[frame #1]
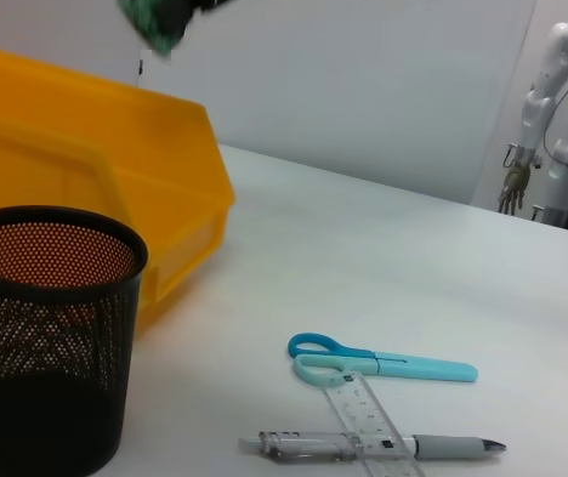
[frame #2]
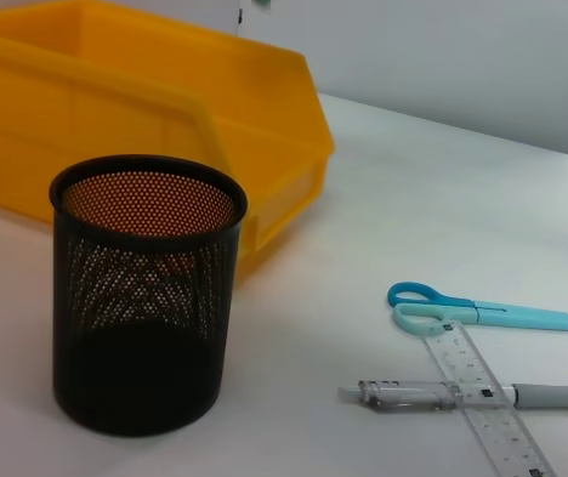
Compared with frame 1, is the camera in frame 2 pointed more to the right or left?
left

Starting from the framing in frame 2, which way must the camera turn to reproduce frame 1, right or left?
right

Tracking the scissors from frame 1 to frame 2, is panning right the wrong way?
no

